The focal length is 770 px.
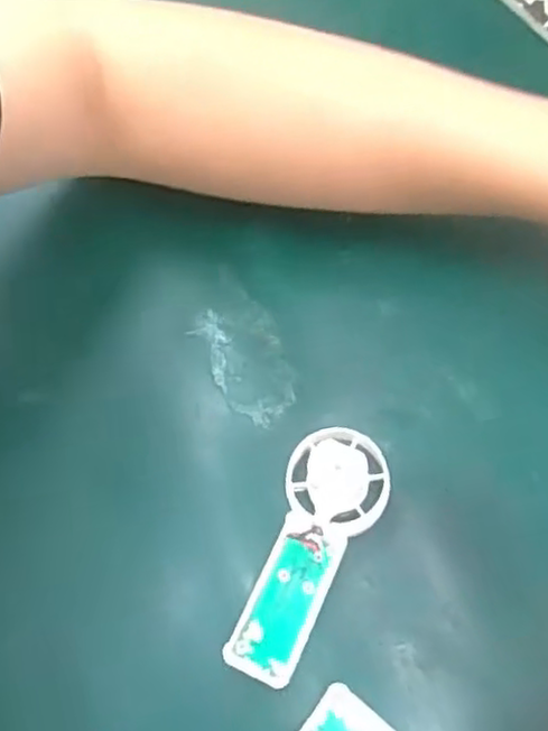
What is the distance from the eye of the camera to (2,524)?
0.321 metres

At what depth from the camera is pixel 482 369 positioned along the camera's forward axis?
0.320m

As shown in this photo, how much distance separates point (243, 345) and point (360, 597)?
0.380 ft

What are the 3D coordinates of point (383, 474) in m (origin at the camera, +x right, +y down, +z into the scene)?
(0.043, 0.041, 0.302)

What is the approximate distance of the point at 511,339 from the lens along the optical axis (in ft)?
1.043

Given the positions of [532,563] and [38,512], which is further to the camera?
[38,512]

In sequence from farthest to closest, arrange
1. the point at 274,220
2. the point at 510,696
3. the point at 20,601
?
the point at 274,220
the point at 20,601
the point at 510,696

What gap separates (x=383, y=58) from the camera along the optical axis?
0.310 metres

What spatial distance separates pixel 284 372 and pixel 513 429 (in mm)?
100

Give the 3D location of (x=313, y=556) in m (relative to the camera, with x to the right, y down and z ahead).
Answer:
(0.015, 0.070, 0.295)

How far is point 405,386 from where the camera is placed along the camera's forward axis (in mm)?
329

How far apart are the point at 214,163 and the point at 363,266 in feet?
0.268

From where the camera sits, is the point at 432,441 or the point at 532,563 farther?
the point at 432,441

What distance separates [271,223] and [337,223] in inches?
1.23

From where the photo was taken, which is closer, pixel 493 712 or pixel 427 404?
pixel 493 712

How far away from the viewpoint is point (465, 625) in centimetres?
28.9

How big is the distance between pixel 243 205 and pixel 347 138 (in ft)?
0.234

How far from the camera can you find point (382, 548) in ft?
1.002

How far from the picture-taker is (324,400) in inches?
13.17

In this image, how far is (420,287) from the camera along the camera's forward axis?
1.109ft

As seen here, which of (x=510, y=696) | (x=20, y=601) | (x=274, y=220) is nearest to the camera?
(x=510, y=696)

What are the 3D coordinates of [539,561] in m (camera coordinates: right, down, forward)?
(0.099, 0.071, 0.288)

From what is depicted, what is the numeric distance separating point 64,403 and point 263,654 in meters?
0.136
